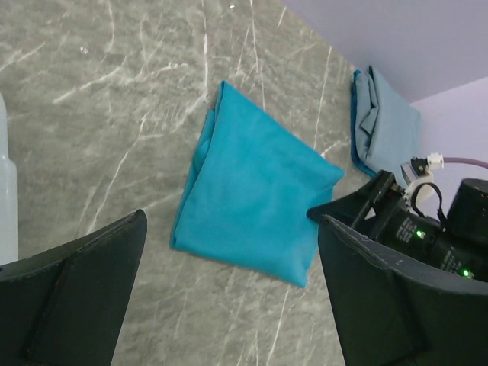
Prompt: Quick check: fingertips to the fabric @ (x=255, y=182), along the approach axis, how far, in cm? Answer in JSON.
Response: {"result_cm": 17.3}

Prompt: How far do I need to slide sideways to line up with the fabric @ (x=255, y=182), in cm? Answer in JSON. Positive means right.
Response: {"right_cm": 2.0}

